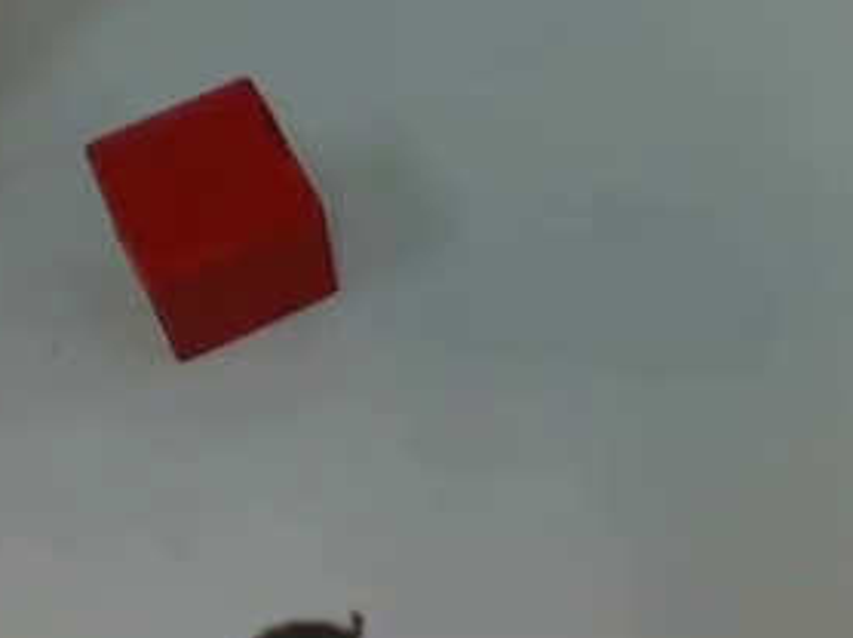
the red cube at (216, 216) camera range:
48 centimetres.
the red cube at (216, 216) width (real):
5 centimetres.
